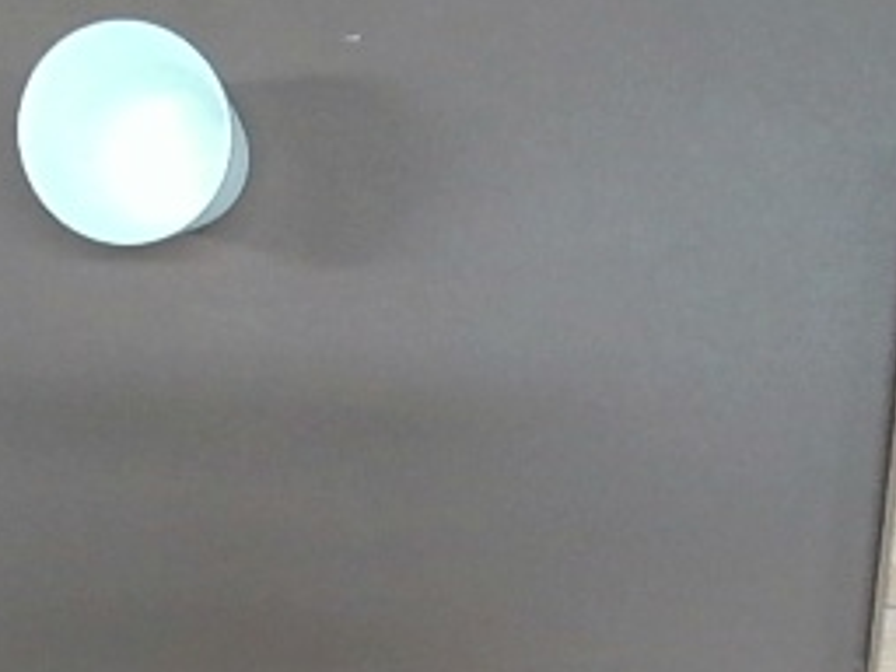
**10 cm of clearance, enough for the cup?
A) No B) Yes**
B)

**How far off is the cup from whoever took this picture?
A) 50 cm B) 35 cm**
A)

